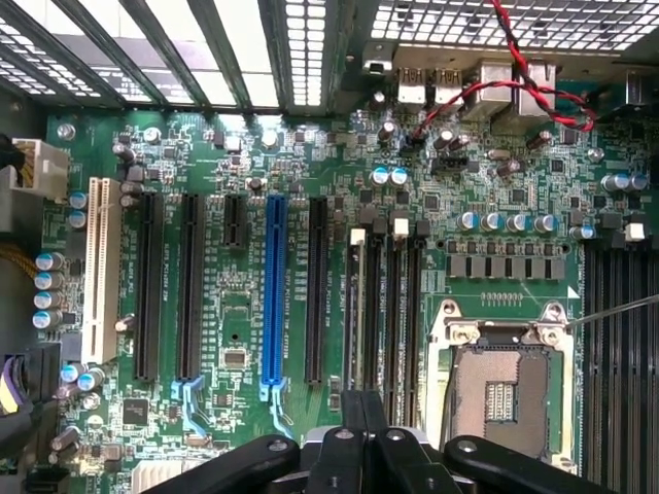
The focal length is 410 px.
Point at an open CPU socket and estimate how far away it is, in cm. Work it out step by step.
Pixel: (505, 385)
Edge pixels: (427, 383), (572, 386)
Apparent size = sqrt((572 - 427)^2 + (386 - 383)^2) = 145 px
True size ≈ 7.6 cm
Distance = focal length * true size / apparent size = 410 * 7.6 / 145 = 21.5 cm
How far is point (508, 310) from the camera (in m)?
0.207
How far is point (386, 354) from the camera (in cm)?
20.2
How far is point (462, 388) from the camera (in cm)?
20.4
